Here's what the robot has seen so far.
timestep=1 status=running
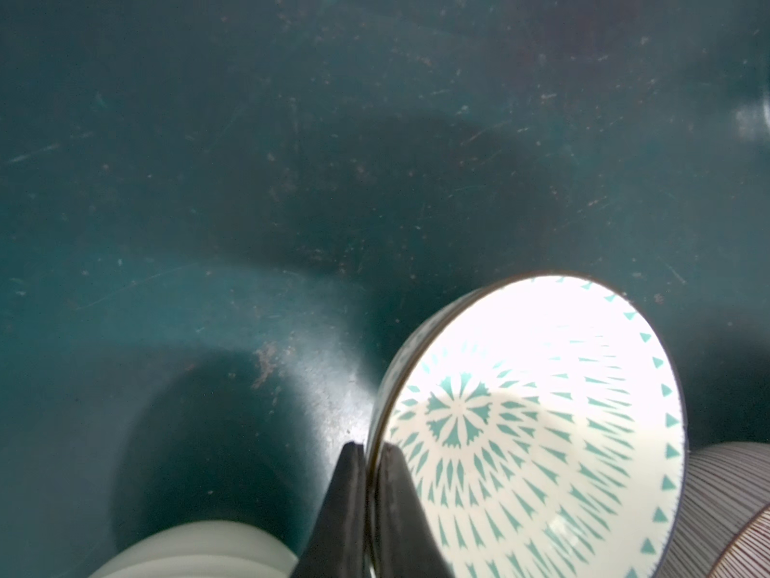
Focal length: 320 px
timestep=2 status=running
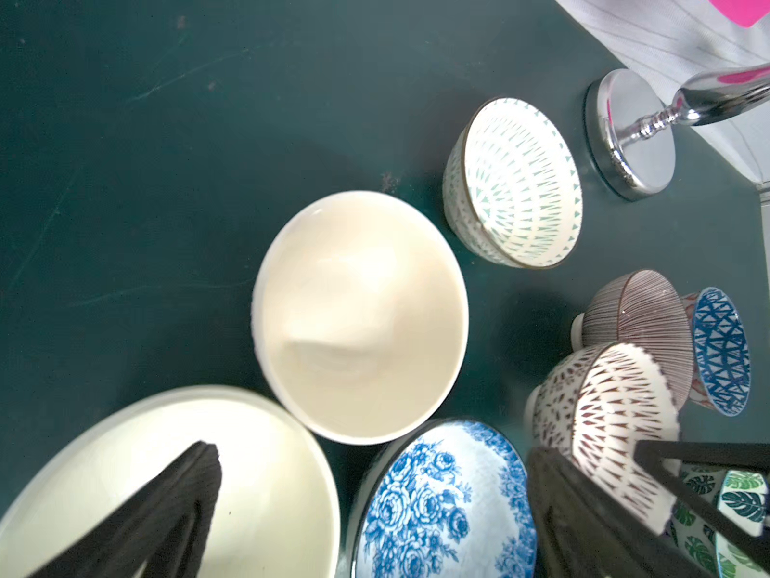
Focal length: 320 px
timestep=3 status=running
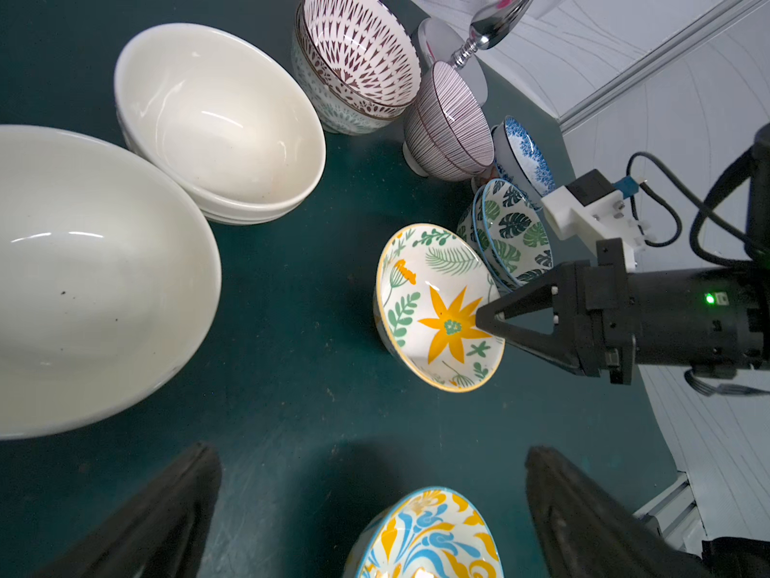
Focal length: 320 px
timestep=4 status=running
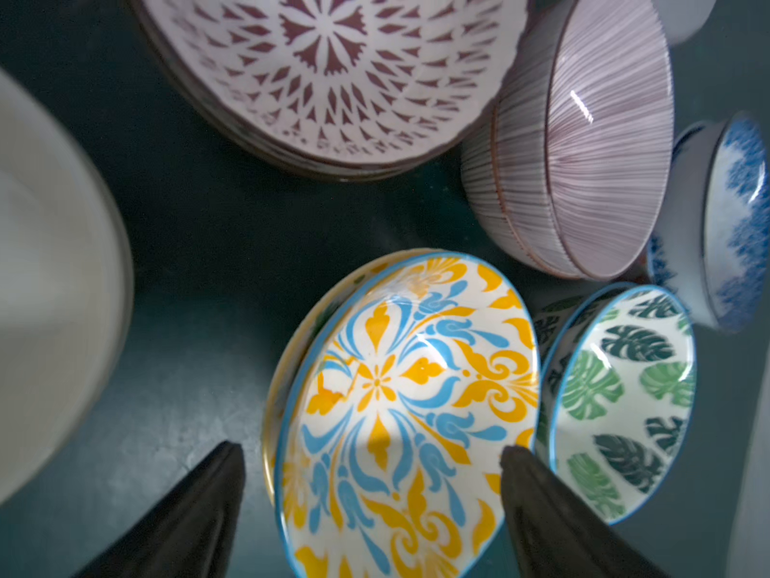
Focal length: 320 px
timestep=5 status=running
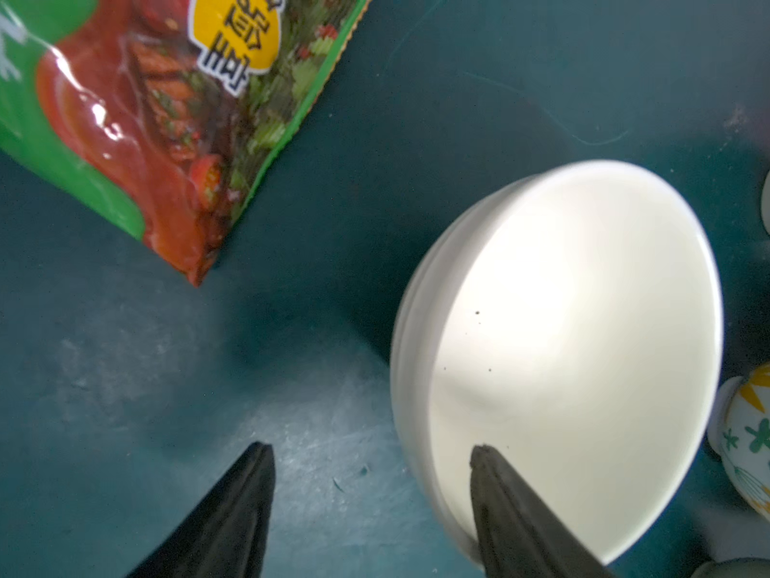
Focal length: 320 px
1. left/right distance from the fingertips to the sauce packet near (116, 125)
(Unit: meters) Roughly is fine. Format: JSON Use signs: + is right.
{"right_m": -0.06}
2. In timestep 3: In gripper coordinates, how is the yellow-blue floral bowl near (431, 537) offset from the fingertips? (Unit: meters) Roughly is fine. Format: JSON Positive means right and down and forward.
{"right_m": 0.04, "down_m": 0.16, "forward_m": 0.06}
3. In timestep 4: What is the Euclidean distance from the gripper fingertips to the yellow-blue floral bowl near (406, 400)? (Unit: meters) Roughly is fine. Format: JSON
{"estimate_m": 0.07}
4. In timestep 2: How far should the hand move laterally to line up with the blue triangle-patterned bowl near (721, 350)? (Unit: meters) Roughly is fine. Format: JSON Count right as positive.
{"right_m": 0.36}
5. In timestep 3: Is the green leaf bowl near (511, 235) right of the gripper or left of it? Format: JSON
{"estimate": "right"}
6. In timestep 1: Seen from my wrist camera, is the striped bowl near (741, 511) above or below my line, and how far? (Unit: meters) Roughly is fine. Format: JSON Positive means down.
{"down_m": 0.06}
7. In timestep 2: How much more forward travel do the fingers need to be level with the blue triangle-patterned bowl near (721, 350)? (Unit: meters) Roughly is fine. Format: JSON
{"estimate_m": 0.20}
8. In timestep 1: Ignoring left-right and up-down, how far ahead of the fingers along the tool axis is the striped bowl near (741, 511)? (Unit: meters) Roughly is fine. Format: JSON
{"estimate_m": 0.02}
